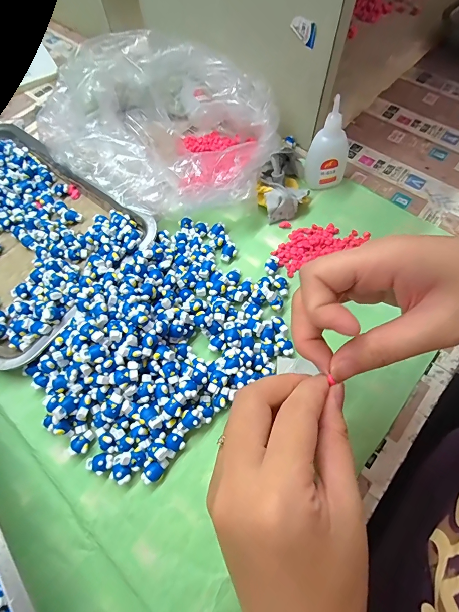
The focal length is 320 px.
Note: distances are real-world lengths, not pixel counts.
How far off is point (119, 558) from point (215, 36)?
59.0 centimetres

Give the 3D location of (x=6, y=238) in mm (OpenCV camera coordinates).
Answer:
(-248, -75, 353)

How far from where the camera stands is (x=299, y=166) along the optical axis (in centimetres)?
36.7

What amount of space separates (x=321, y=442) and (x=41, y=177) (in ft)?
1.373

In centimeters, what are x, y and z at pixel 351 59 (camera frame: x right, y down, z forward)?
(17.5, -35.3, 45.3)

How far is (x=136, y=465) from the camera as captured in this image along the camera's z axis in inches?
9.57

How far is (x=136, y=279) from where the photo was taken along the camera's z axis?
0.968 ft

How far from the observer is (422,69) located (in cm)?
44.9

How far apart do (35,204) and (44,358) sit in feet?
0.641

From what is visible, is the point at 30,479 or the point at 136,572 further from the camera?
the point at 30,479

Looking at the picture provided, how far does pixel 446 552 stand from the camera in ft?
0.575

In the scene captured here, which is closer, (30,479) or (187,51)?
(30,479)

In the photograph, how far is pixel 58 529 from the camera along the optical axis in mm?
236

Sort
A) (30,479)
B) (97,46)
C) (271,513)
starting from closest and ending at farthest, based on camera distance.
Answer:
1. (271,513)
2. (30,479)
3. (97,46)

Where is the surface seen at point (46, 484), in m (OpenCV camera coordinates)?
(-0.143, 0.140, 0.247)

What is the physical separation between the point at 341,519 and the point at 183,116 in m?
0.452

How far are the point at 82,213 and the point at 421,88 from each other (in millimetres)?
477

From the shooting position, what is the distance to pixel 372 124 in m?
0.413

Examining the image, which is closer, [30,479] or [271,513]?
[271,513]

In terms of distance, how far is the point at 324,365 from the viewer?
17.5cm

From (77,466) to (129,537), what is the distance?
67 mm

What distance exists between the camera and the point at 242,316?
0.298 meters

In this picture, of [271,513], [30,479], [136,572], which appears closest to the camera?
[271,513]
